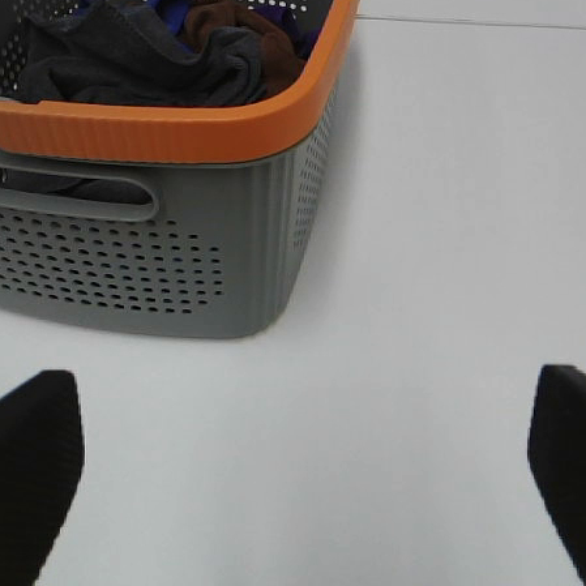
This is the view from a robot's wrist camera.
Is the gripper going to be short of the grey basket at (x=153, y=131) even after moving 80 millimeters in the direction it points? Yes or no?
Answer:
yes
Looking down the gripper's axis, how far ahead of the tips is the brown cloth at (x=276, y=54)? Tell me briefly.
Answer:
That'd be 404 millimeters.
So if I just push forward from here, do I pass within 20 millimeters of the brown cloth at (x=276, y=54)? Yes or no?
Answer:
no
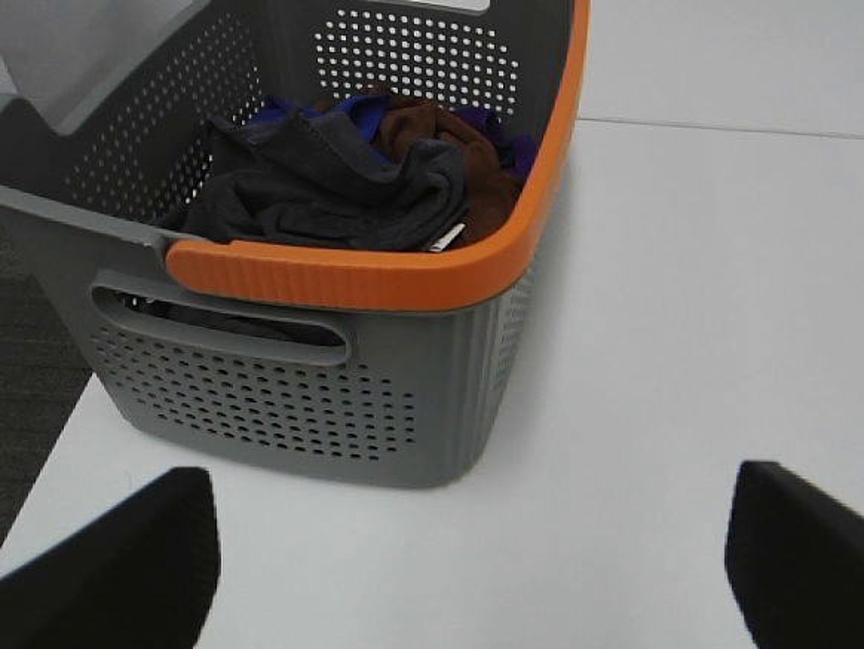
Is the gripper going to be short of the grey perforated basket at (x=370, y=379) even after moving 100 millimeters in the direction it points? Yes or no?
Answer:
yes
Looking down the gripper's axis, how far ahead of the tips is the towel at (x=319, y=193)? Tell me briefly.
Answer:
That'd be 356 millimeters.
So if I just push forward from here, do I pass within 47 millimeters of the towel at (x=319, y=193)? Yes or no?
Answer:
no
